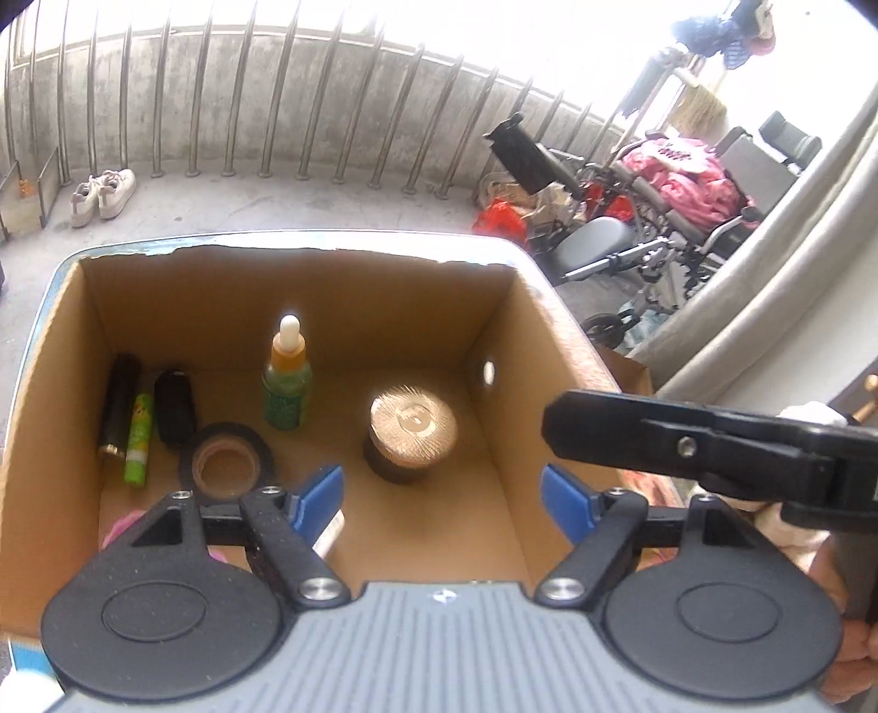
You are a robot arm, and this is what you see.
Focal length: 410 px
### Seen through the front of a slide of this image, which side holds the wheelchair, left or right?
right

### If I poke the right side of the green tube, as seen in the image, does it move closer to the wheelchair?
no

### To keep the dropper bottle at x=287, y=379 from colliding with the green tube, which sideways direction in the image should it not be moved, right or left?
left

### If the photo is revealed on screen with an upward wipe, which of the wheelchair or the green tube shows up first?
the green tube

